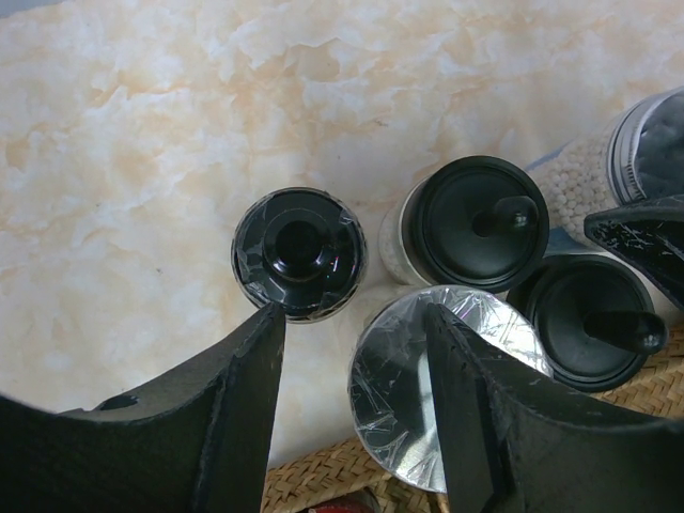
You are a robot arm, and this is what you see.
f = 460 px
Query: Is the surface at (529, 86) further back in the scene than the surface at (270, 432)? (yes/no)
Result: Yes.
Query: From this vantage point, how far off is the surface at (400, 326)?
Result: Its depth is about 15.1 cm.
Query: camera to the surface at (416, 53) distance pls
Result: 31.5 cm from the camera.
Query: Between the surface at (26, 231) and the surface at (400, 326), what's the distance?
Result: My estimate is 26.8 cm.
